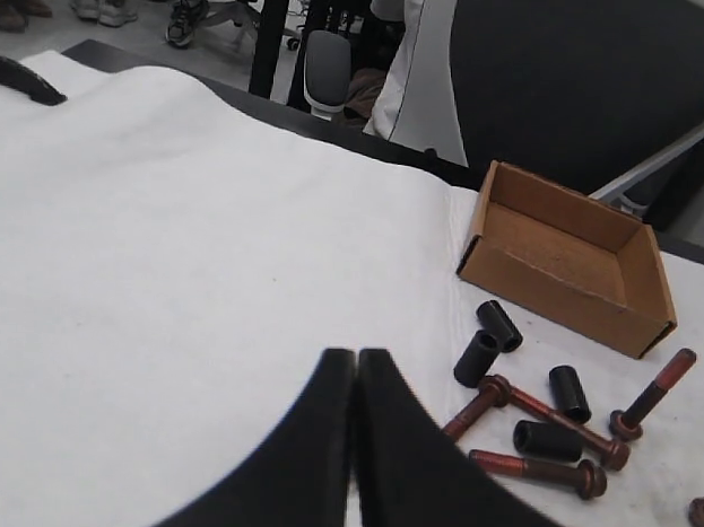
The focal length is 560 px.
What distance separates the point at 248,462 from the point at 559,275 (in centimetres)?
44.2

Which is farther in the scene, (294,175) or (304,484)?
(294,175)

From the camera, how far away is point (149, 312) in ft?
1.03

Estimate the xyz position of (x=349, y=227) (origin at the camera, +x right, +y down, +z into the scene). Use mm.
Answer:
(-2, -29, 440)

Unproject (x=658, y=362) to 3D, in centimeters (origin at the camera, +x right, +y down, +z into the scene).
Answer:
(22.9, 7.4, 42.5)

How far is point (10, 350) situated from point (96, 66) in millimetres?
354

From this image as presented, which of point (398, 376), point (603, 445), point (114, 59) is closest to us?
point (398, 376)

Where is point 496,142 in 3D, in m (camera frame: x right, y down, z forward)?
(0.189, -0.159, 0.726)

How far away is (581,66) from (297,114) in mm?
346

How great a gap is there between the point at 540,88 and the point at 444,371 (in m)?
0.47

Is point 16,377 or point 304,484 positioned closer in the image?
point 304,484

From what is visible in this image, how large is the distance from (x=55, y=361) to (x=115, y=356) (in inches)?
1.04

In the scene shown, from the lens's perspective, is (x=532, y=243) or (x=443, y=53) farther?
(x=443, y=53)

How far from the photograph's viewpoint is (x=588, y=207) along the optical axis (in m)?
0.52

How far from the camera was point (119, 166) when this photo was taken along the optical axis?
1.341 ft

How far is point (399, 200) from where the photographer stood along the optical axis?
0.50m

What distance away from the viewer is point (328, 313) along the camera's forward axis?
0.36 m

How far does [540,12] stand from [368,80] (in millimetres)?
551

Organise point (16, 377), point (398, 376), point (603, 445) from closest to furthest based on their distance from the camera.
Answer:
1. point (398, 376)
2. point (16, 377)
3. point (603, 445)

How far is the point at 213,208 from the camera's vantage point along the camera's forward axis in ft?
1.33

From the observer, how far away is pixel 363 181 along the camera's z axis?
50.4 centimetres

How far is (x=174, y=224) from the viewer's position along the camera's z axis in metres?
0.38

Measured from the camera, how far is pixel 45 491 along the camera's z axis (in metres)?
0.23
